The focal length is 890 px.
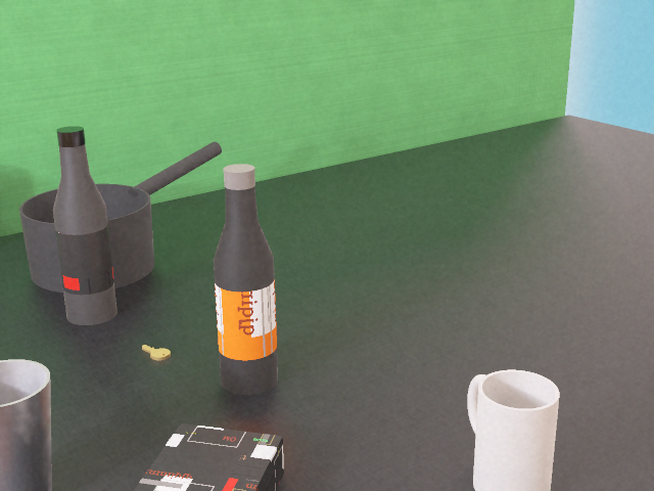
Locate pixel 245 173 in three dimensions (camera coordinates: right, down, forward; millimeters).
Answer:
(-77, -68, 840)

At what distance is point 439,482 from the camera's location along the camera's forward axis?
769mm

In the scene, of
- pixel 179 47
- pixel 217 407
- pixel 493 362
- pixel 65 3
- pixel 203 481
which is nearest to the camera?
pixel 203 481

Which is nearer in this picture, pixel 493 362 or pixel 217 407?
pixel 217 407

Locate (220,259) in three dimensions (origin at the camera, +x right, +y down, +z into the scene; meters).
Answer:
(-0.104, 0.013, 0.866)

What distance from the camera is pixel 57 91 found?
53.27 inches

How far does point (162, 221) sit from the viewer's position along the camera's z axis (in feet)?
4.59

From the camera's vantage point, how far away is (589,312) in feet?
3.54

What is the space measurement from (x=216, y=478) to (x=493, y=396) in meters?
0.24

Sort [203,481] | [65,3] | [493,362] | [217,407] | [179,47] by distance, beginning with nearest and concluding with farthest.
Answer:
[203,481] → [217,407] → [493,362] → [65,3] → [179,47]

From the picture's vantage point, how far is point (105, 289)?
41.64 inches

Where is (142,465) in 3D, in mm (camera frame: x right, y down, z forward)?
(-165, 197, 797)

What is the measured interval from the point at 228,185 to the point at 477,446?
0.33 m

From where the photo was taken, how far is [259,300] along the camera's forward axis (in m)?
0.87

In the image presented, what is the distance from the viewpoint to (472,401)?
796mm

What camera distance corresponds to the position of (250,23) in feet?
4.96

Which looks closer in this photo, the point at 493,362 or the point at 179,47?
the point at 493,362

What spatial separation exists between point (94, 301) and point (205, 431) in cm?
33.7

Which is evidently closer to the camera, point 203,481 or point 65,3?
point 203,481

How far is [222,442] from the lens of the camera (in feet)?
2.49

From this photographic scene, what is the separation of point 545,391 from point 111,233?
0.61 m

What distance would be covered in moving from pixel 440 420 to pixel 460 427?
0.02m

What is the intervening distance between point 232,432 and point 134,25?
0.83 metres
